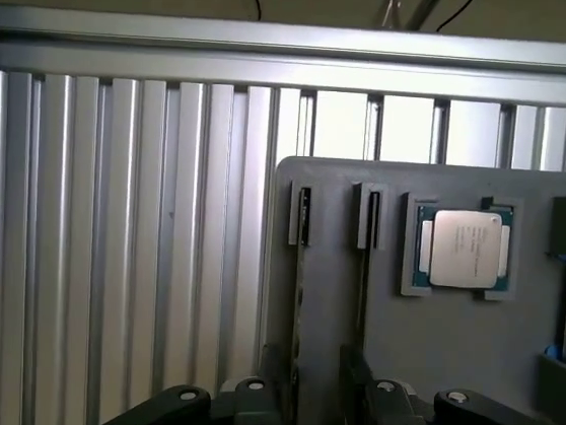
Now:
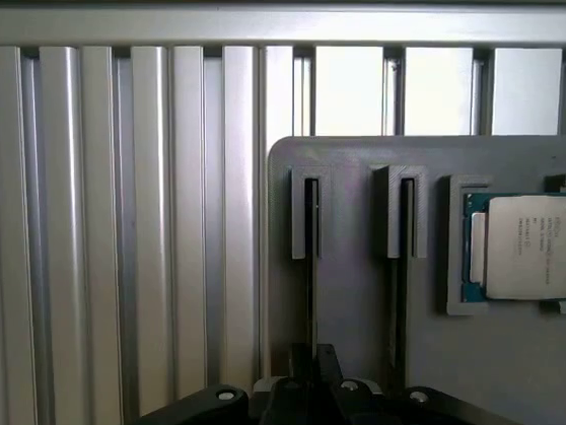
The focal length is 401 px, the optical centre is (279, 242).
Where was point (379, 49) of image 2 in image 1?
[365, 95]
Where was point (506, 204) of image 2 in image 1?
[447, 215]
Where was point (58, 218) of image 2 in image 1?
[117, 206]
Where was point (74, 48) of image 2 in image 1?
[138, 81]
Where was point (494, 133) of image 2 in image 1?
[447, 162]
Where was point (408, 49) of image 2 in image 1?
[386, 96]
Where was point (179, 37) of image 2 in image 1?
[215, 77]
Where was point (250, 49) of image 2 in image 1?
[268, 89]
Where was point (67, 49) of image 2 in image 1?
[133, 81]
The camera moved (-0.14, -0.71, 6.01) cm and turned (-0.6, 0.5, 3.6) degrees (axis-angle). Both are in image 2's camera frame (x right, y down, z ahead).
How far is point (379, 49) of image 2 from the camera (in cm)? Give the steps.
Same point in image 1: (365, 95)
Lens distortion: small
With the camera's turn undone = (365, 95) rotated by (0.6, -0.5, -3.6) degrees = (352, 85)
Parallax in y = 85 − 49 = 36 px
Pixels from centre = 85 − 242 = -157 px
Depth = (focal length × move down − pixels from centre × move ahead) ÷ parallax = (401 × (-0.71) − (-157) × 6.01) ÷ 36 = (-284.71 − (-943.57)) ÷ 36 = 658.86 ÷ 36 = 18.3 cm
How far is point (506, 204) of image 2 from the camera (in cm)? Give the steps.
Same point in image 1: (447, 215)
Lens distortion: small
With the camera's turn undone = (447, 215) rotated by (0.6, -0.5, -3.6) degrees = (441, 201)
Parallax in x = 441 − 506 = -65 px
Pixels from centre = 441 − 279 = 162 px
Depth = (focal length × move right − pixels from centre × move ahead) ÷ parallax = (401 × (-0.14) − 162 × 6.01) ÷ (-65) = (-56.14 − 973.62) ÷ (-65) = -1029.76 ÷ (-65) = 15.8 cm
